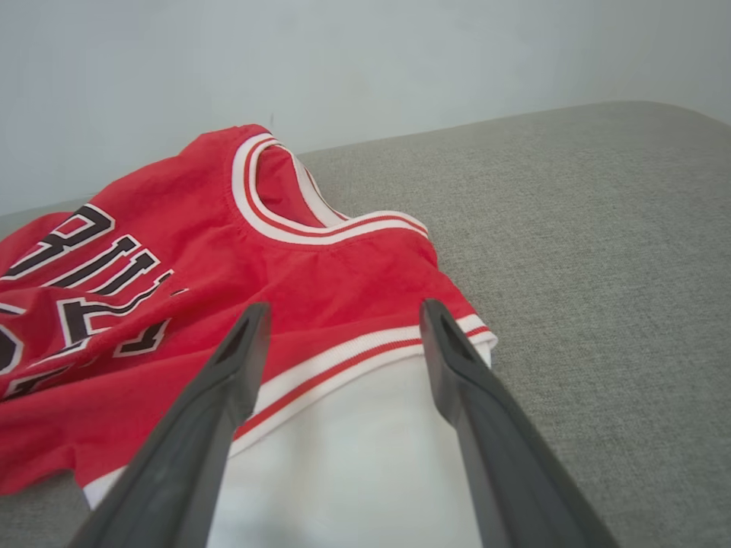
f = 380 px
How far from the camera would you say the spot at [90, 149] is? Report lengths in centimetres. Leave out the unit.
52.6
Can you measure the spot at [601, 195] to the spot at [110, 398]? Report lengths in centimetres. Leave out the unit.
27.3
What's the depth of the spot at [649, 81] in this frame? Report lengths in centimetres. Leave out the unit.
48.0
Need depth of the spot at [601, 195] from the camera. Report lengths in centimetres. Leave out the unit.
22.9
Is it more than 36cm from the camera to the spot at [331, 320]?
No
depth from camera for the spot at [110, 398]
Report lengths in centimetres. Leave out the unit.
13.6
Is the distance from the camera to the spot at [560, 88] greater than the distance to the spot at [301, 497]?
Yes
